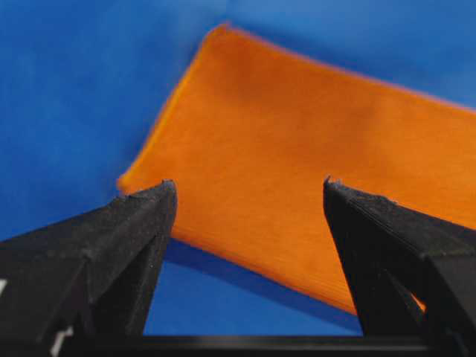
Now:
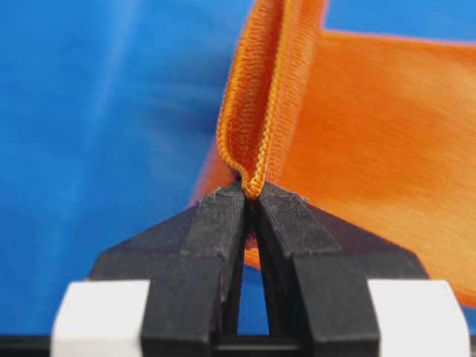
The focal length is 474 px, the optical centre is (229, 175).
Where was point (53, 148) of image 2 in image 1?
[118, 157]
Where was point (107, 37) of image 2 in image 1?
[183, 64]
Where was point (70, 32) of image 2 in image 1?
[148, 52]
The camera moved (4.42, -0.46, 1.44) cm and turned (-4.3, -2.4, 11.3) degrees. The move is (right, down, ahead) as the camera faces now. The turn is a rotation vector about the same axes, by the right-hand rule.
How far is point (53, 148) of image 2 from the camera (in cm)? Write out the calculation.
Same point in image 1: (118, 157)
Lens distortion: small
Without the rotation = (118, 157) rotated by (4.3, 2.4, -11.3) degrees = (133, 142)
Parallax in x = 133 - 53 = 80 px
Pixels from centre = 133 - 229 = -96 px
Depth = (focal length · move right - pixels from centre · move ahead) / parallax = (474 · 4.42 - (-96) · 1.44) / 80 = (2095.08 - (-138.24)) / 80 = 2233.32 / 80 = 27.9 cm
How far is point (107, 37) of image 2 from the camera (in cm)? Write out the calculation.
Same point in image 1: (183, 64)
Lens distortion: small
Without the rotation = (183, 64) rotated by (4.3, 2.4, -11.3) degrees = (177, 36)
Parallax in x = 177 - 107 = 70 px
Pixels from centre = 177 - 229 = -52 px
Depth = (focal length · move right - pixels from centre · move ahead) / parallax = (474 · 4.42 - (-52) · 1.44) / 70 = (2095.08 - (-74.88)) / 70 = 2169.96 / 70 = 31.0 cm
